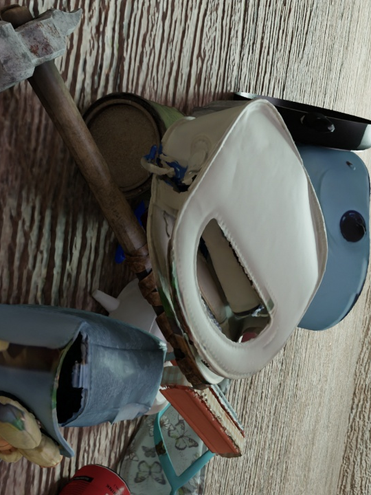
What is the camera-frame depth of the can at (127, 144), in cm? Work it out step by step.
Edge pixels: (173, 107), (129, 201)
True size across the view ≈ 9.1 cm
Size in pixels = √((173 − 129)² + (201 − 107)²) = 104 px
Focal length ≈ 630 px
Depth = focal length × true size ÷ size in pixels = 630 × 9.1 ÷ 104 = 55.1 cm
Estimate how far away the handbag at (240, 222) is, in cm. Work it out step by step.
Edge pixels: (238, 104), (238, 379)
True size across the view ≈ 21.7 cm
Size in pixels = 379 − 104 = 275 px
Depth = focal length × true size ÷ size in pixels = 630 × 21.7 ÷ 275 = 49.7 cm
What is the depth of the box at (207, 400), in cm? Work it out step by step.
Edge pixels: (174, 368), (243, 448)
True size across the view ≈ 10.7 cm
Size in pixels = √((243 − 174)² + (448 − 368)²) = 106 px
Depth = focal length × true size ÷ size in pixels = 630 × 10.7 ÷ 106 = 63.6 cm
